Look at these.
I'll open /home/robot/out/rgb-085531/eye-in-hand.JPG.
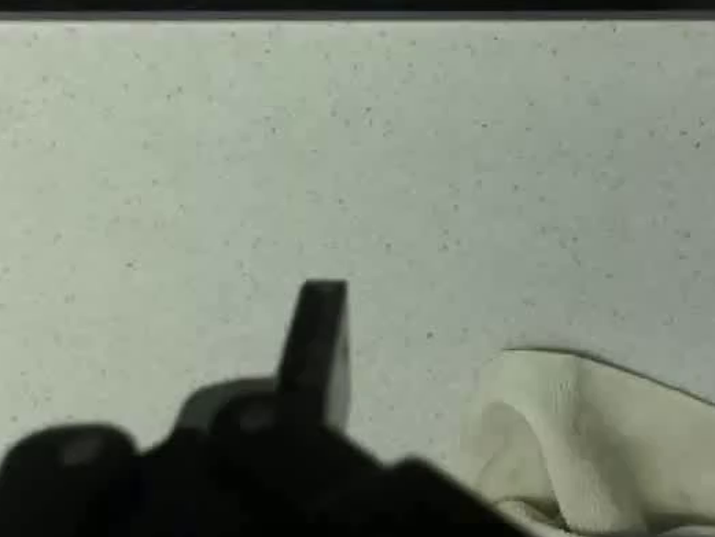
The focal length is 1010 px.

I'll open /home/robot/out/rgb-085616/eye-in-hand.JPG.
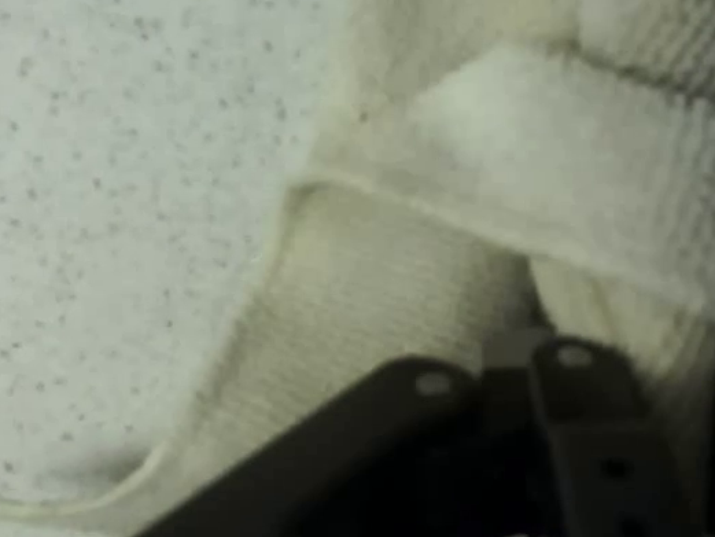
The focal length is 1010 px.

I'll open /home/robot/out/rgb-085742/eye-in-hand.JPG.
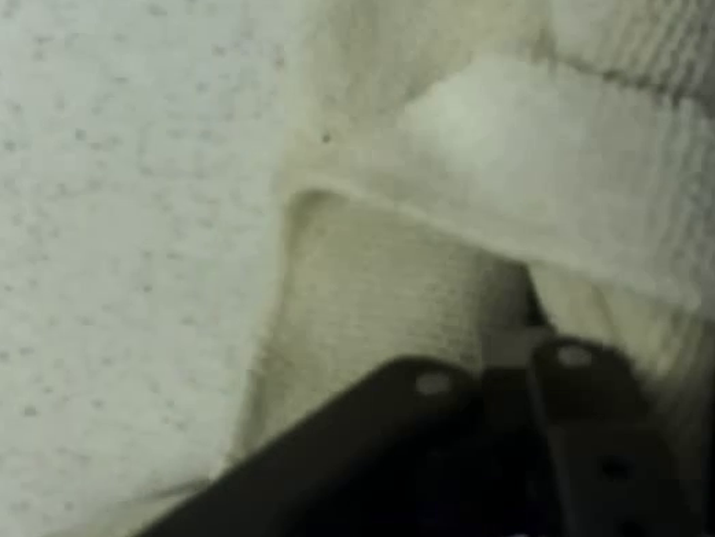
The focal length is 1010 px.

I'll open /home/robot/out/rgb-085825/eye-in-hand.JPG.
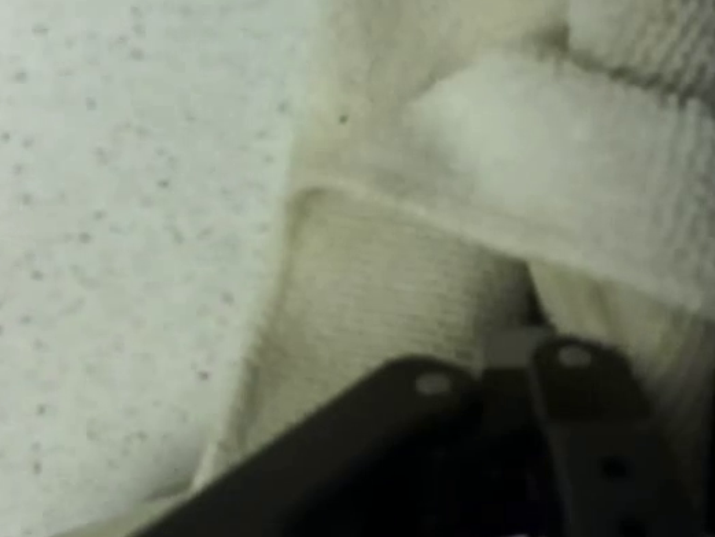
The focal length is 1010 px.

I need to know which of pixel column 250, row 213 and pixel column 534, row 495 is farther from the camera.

Pixel column 250, row 213

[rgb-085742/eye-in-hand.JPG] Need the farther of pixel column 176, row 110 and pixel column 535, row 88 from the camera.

Pixel column 176, row 110

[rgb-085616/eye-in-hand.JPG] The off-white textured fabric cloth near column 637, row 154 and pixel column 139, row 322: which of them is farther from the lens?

Pixel column 139, row 322

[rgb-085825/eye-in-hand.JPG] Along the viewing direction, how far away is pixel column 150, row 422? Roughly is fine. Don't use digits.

Twenty-one centimetres

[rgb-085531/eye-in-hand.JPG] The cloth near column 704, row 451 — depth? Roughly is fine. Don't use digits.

Forty-eight centimetres

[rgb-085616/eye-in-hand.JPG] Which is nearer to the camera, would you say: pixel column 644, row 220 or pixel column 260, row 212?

Pixel column 644, row 220

